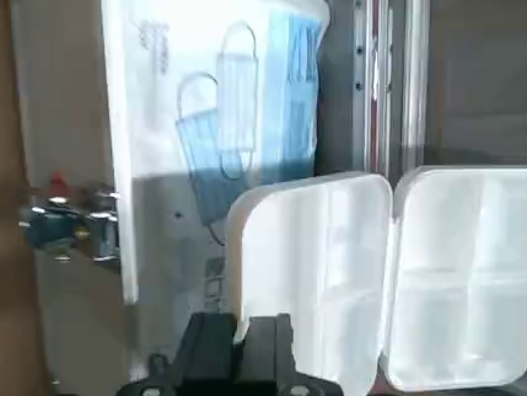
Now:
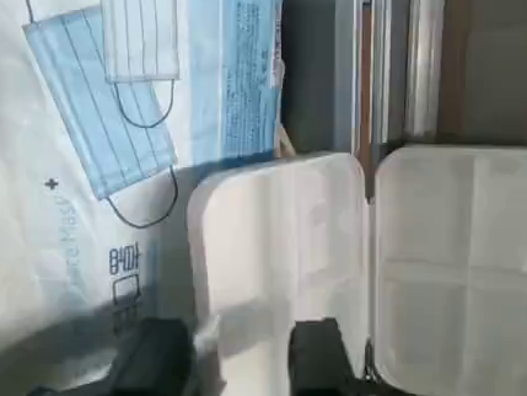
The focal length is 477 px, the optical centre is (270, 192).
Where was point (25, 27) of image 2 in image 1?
[176, 122]
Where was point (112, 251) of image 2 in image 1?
[207, 261]
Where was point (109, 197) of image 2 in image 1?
[210, 225]
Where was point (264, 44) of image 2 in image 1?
[307, 127]
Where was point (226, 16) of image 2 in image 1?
[284, 110]
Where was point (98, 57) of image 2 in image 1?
[213, 138]
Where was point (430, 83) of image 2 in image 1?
[417, 152]
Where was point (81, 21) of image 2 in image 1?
[205, 117]
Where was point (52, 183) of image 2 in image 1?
[178, 215]
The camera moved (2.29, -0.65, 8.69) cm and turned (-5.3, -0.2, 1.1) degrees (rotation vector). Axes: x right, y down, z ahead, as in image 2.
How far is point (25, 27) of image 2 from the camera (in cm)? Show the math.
Same point in image 1: (176, 122)
Lens distortion: small
Corrected for the turn = (176, 122) rotated by (5.3, 0.2, -1.1) degrees = (174, 78)
Disparity in x = 174 - 25 = 149 px
Pixels from centre = 174 - 270 = -96 px
Depth = (focal length * move right - pixels from centre * move ahead) / disparity = (477 * 2.29 - (-96) * 8.69) / 149 = (1092.33 - (-834.24)) / 149 = 1926.57 / 149 = 12.9 cm
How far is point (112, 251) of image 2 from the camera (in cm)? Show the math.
Same point in image 1: (207, 261)
Lens distortion: small
Corrected for the turn = (207, 261) rotated by (5.3, 0.2, -1.1) degrees = (210, 218)
Disparity in x = 210 - 112 = 98 px
Pixels from centre = 210 - 270 = -60 px
Depth = (focal length * move right - pixels from centre * move ahead) / disparity = (477 * 2.29 - (-60) * 8.69) / 98 = (1092.33 - (-521.4)) / 98 = 1613.73 / 98 = 16.5 cm
